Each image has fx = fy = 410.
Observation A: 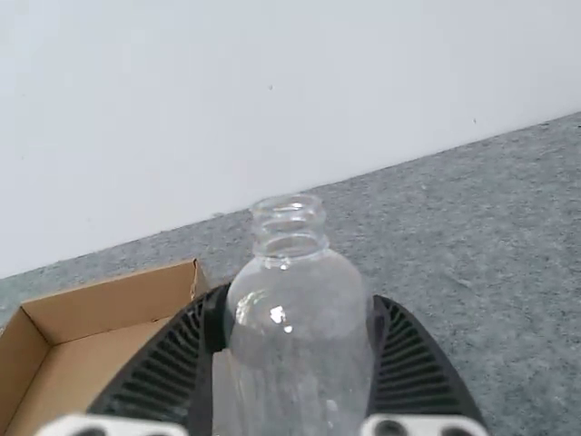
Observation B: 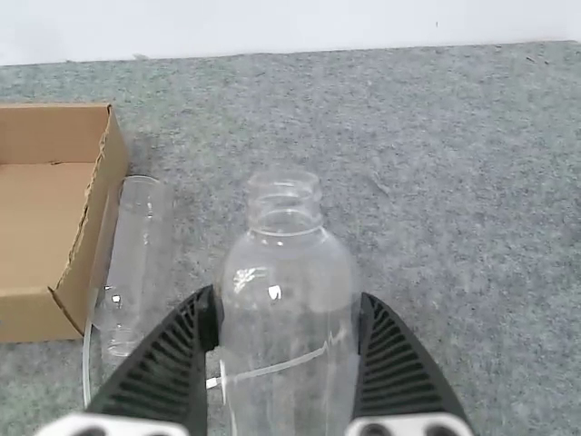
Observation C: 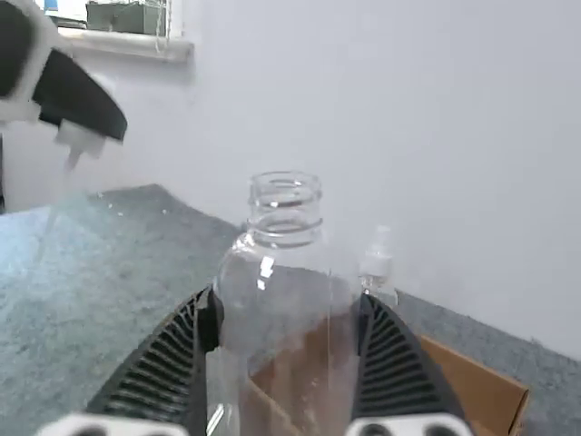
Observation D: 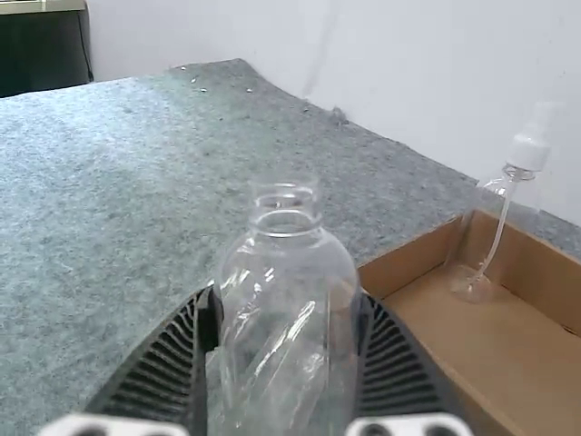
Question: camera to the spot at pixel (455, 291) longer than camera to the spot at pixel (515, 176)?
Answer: yes

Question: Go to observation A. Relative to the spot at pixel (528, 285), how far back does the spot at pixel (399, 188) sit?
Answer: about 13.8 centimeters

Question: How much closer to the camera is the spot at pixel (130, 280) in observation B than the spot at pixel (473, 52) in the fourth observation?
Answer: 23.6 centimeters

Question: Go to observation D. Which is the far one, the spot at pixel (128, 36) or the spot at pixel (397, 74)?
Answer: the spot at pixel (128, 36)

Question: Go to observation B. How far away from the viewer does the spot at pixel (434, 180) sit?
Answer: about 31.6 centimeters

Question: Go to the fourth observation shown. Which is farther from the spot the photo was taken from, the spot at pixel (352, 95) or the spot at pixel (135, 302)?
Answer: the spot at pixel (352, 95)

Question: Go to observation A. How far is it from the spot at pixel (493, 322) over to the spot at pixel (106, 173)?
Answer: about 41.5 centimeters

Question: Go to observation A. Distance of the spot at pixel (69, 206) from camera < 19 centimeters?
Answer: no

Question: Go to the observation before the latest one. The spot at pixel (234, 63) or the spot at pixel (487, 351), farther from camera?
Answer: the spot at pixel (234, 63)

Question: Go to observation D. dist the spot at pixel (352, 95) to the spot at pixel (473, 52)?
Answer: about 19.6 centimeters

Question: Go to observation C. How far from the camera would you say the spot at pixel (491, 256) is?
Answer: about 52.9 centimeters

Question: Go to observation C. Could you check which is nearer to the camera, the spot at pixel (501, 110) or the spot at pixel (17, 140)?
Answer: the spot at pixel (501, 110)

